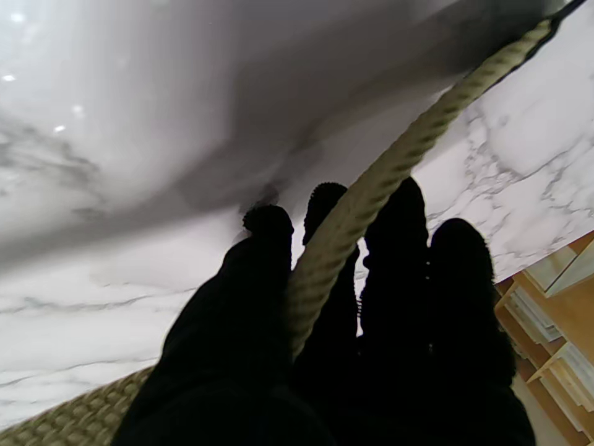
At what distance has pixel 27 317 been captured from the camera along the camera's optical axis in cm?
13.3

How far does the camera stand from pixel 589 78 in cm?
14.1

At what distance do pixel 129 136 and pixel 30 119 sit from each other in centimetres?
2.0

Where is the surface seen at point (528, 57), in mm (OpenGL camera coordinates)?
(76, 54, -107)

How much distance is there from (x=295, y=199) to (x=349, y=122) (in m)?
0.037

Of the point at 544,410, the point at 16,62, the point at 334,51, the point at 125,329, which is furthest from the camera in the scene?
the point at 544,410

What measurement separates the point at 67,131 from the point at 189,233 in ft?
0.173

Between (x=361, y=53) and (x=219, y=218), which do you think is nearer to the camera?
(x=361, y=53)

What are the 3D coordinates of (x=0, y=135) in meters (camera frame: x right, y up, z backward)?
(-0.066, 0.019, -0.080)

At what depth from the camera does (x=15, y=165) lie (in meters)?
0.086

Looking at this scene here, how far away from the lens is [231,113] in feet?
0.312

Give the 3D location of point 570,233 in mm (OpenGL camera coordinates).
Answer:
(292, -11, -339)

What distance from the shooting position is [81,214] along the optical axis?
105 millimetres

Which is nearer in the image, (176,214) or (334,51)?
(334,51)

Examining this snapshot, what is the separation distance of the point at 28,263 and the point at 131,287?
3.7 centimetres

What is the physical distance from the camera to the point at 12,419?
199 mm

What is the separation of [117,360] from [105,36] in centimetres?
17.1

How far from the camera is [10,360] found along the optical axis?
152mm

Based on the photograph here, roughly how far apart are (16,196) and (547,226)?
0.358m

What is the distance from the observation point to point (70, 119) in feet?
0.271

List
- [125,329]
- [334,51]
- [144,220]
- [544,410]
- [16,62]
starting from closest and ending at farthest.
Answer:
1. [16,62]
2. [334,51]
3. [144,220]
4. [125,329]
5. [544,410]

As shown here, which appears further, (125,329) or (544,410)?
(544,410)

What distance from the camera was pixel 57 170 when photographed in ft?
0.300
